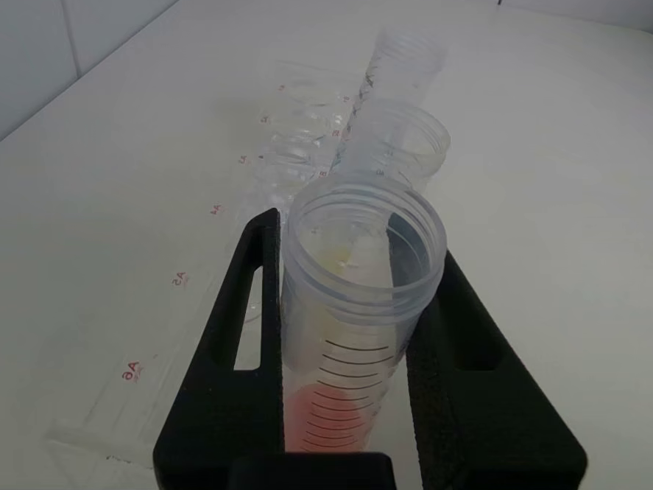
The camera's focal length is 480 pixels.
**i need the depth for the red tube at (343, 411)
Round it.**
12 centimetres

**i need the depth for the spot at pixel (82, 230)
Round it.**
27 centimetres

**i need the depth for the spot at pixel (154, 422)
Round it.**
20 centimetres

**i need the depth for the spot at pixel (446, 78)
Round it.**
48 centimetres

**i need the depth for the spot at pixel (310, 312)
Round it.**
10 centimetres

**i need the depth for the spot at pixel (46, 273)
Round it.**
24 centimetres

